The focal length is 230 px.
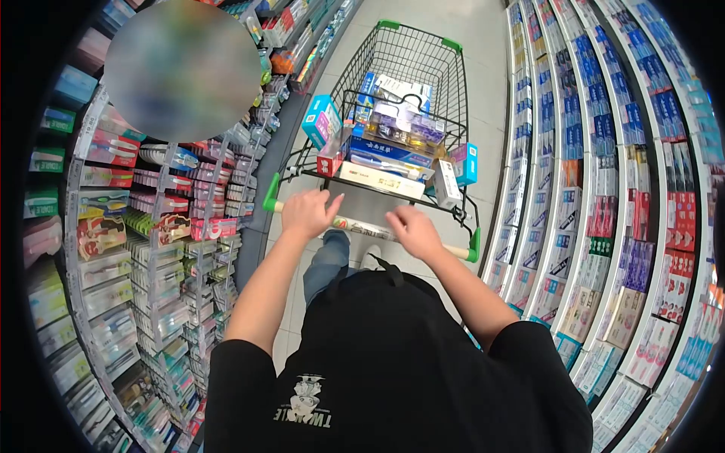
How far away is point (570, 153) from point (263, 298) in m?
1.455

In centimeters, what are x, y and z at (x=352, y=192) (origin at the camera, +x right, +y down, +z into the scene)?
(-15.4, -23.6, 128.1)

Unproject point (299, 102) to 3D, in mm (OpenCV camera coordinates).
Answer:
(-504, -827, 1219)

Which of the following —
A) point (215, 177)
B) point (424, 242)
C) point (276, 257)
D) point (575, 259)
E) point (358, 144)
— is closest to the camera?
point (276, 257)

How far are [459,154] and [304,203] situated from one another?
44.6 cm

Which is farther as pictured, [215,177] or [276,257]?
[215,177]

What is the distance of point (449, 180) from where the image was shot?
1.921 feet

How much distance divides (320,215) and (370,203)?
2.838ft

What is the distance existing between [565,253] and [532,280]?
256 millimetres

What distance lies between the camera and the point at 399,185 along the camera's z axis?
0.604m

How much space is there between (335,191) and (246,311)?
104.7 cm

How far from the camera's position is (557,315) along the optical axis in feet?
2.628

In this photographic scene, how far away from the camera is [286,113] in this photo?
1192 millimetres

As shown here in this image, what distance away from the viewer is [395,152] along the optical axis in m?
0.573

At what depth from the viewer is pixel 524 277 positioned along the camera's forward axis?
1.135m

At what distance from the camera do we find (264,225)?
1.248m

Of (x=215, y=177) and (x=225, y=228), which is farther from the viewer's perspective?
(x=225, y=228)

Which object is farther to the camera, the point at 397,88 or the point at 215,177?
the point at 397,88

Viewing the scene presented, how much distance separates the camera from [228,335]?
0.273 meters

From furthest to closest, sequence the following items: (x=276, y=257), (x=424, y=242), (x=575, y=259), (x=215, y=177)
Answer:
1. (x=575, y=259)
2. (x=215, y=177)
3. (x=424, y=242)
4. (x=276, y=257)

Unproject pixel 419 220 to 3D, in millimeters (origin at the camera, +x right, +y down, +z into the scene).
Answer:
(81, -29, 463)

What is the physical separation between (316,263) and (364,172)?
387 mm

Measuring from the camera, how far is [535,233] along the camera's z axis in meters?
1.121
